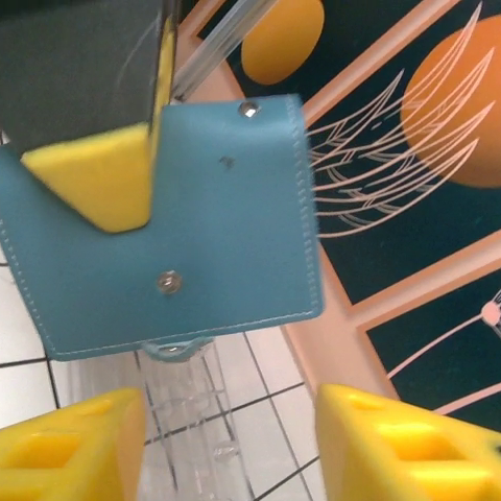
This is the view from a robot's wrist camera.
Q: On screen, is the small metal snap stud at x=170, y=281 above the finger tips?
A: Yes.
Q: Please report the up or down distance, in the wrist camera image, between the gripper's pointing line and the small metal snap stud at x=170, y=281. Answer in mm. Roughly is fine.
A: About 3 millimeters up.
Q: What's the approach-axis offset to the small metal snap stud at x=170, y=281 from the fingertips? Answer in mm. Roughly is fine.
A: About 52 millimeters.
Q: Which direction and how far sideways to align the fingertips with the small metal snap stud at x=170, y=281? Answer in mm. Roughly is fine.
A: Maybe 19 millimeters left.
